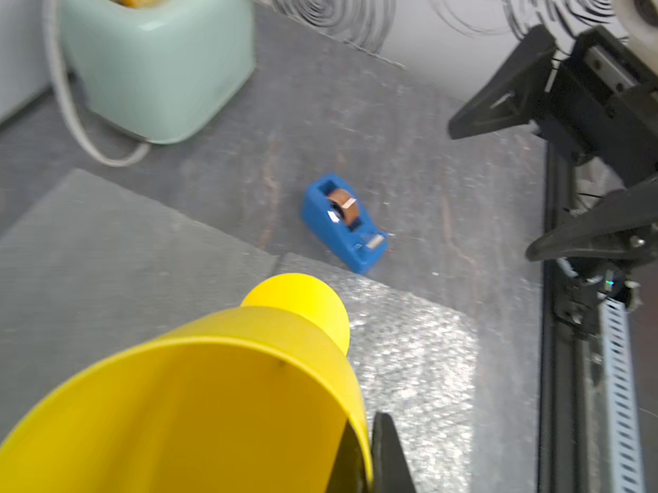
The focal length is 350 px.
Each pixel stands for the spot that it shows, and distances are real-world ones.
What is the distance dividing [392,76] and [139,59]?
0.423 metres

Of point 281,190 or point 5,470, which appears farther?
point 281,190

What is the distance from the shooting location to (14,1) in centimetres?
44.4

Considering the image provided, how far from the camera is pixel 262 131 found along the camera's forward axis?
52.0 cm

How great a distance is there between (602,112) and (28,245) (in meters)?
0.523

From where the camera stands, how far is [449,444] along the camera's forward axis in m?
0.374

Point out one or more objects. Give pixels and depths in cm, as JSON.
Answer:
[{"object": "blue tape dispenser", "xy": [344, 223], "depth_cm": 42.8}]

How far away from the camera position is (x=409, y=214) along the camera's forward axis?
1.638 ft

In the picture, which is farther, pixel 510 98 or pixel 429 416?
pixel 429 416

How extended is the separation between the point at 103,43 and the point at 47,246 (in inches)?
7.98

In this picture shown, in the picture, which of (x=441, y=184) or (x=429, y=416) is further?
(x=441, y=184)

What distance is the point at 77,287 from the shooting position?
390mm

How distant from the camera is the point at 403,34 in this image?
64.3cm

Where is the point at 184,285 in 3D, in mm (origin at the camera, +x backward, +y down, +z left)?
(-406, 39, 153)

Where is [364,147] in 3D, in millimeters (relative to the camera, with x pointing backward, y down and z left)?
(-541, -145, -58)

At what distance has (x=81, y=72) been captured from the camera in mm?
410

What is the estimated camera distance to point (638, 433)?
39.7 cm

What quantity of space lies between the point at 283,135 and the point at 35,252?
1.010ft
